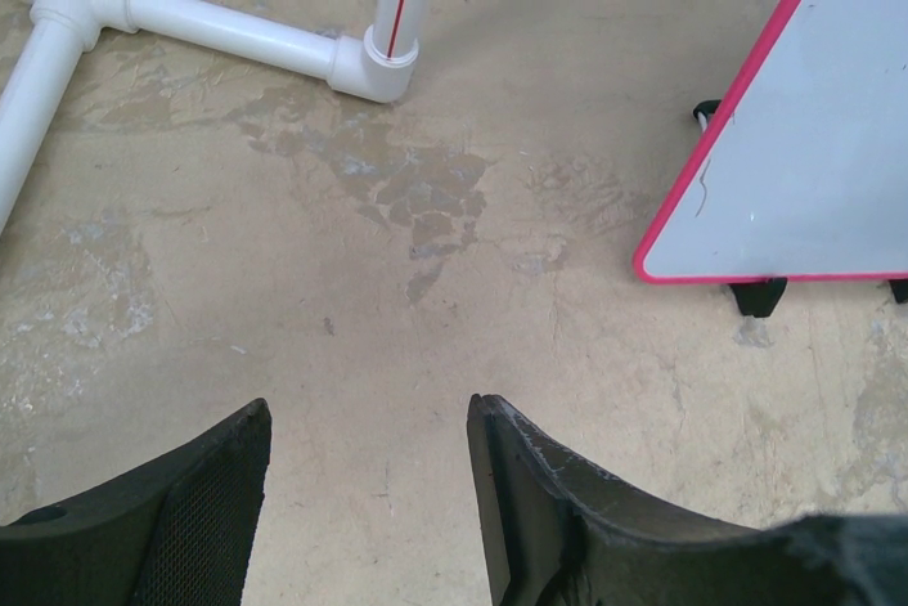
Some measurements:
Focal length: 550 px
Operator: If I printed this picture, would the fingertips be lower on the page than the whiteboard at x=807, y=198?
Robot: Yes.
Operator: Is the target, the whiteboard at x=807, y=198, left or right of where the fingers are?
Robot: The whiteboard? right.
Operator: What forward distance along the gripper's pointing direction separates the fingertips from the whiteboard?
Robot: 183mm from the fingertips.
